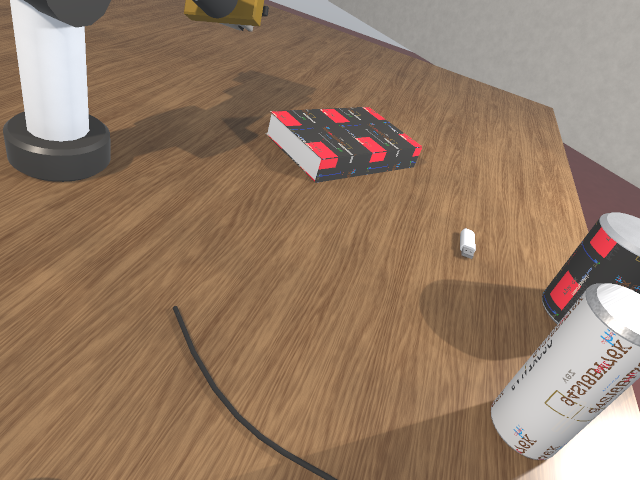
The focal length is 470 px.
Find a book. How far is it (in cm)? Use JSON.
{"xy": [341, 142], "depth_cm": 59.7}
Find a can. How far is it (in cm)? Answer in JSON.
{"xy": [572, 373], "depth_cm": 29.3}
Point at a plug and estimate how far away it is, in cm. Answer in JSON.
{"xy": [467, 243], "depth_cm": 53.0}
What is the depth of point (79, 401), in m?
0.292
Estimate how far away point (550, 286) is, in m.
0.485
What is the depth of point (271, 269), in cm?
43.0
